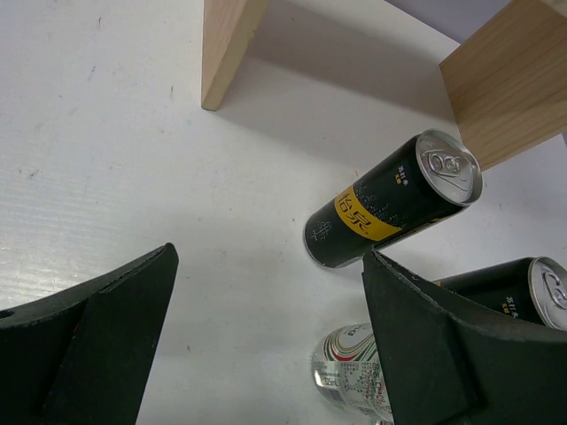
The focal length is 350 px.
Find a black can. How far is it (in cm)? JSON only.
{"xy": [430, 179], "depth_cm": 20.1}
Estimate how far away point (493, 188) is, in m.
0.501
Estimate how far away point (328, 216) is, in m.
0.283
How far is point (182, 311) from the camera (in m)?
0.253
